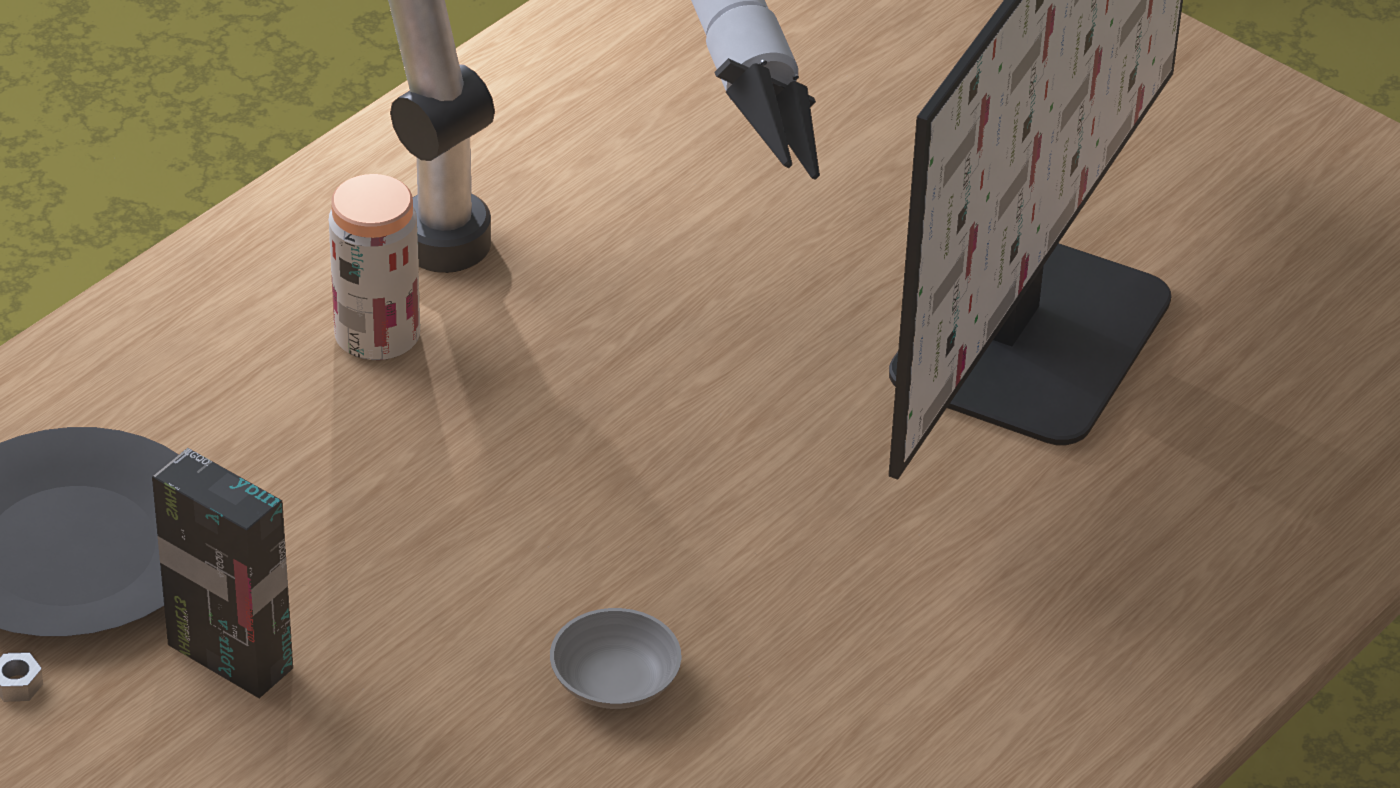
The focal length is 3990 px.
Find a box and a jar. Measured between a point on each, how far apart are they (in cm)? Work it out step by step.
Box: at (223, 572), depth ≈ 282.7 cm
Jar: at (374, 267), depth ≈ 309.2 cm
Gap across the image ≈ 24.0 cm
Depth gap = 309.2 - 282.7 = 26.5 cm
Distance = √(gap across the image² + depth gap²) = √(24.0² + 26.5²) = 35.8 cm
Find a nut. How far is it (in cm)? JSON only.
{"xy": [23, 684], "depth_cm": 287.6}
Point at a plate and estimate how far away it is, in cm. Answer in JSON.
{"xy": [78, 530], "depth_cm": 301.2}
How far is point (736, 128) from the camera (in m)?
3.39
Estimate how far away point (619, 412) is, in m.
3.13
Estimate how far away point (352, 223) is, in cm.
307.0
